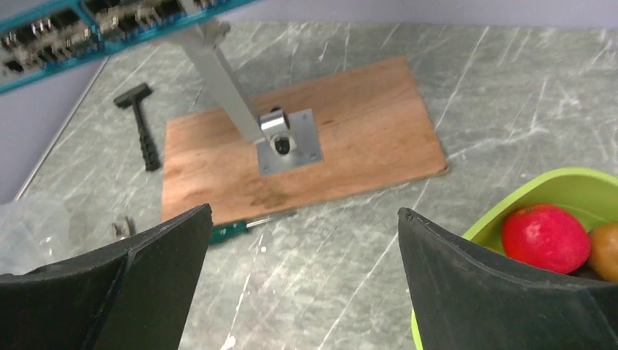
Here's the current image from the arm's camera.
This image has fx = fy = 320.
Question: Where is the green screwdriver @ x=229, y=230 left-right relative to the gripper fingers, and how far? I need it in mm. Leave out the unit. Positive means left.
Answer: +119

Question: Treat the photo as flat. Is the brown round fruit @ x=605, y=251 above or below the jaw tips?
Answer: below

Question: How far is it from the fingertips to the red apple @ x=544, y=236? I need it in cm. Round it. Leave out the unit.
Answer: 30

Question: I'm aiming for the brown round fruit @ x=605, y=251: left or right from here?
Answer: right

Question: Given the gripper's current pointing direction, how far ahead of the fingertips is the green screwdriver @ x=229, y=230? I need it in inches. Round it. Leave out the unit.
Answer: 6

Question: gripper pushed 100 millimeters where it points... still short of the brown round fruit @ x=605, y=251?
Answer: no

